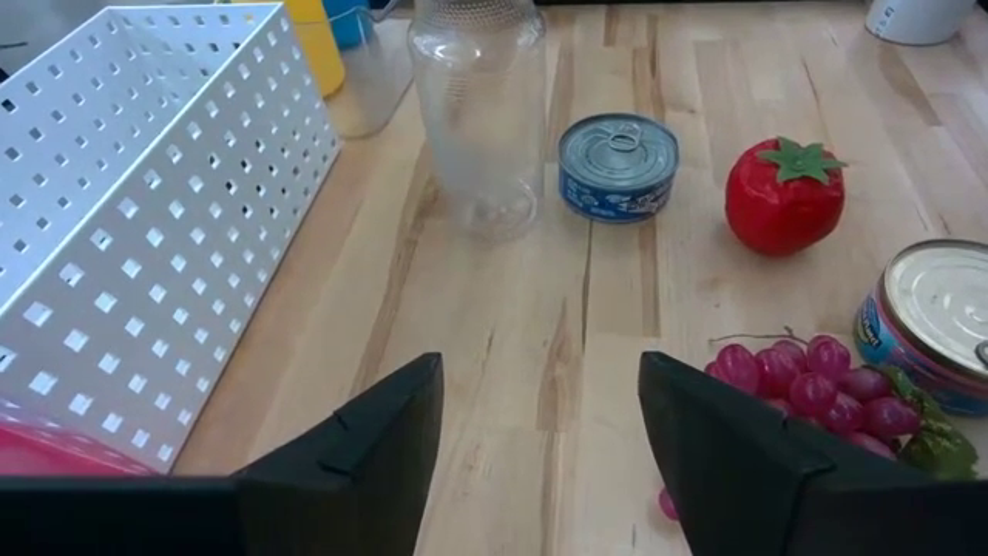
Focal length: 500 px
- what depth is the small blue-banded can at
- 33.8 centimeters
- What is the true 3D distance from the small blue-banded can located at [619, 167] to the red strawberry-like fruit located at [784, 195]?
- 10.2 centimeters
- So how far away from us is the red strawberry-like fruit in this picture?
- 28.2 centimeters
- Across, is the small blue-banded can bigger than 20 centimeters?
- No
